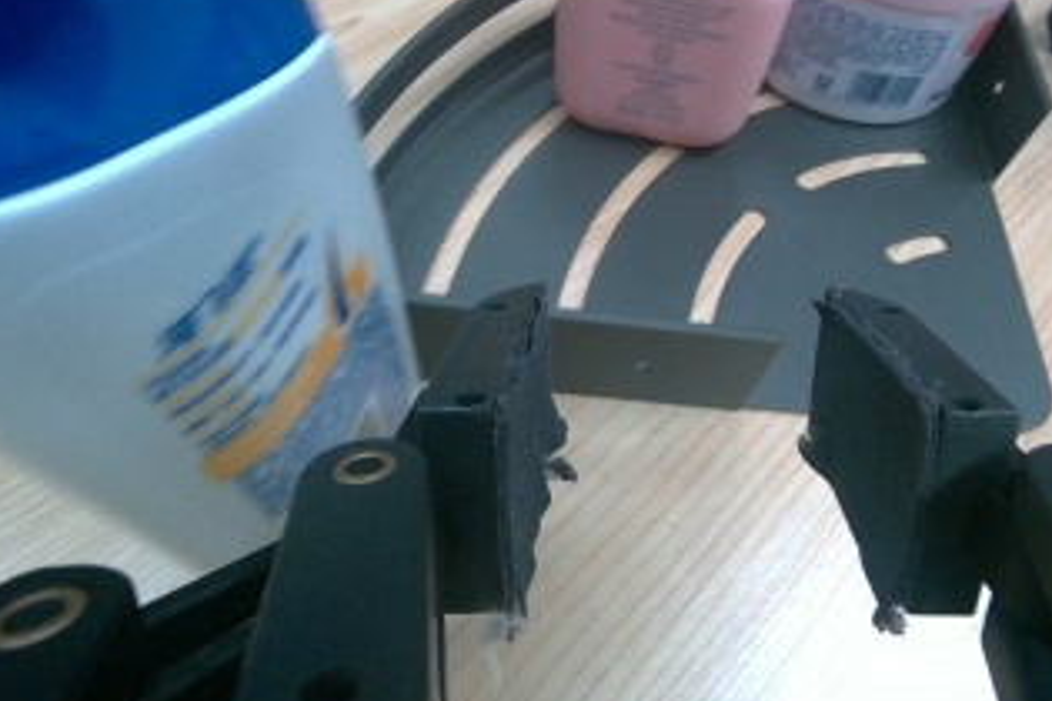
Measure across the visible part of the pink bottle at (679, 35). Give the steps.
Physical span: about 6.8 cm
Edge pixels: (556, 35), (776, 35)
Span in pixels = 776 - 556 = 220 px
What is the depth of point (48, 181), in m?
0.053
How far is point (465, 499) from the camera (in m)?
0.077
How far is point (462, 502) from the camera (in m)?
0.077
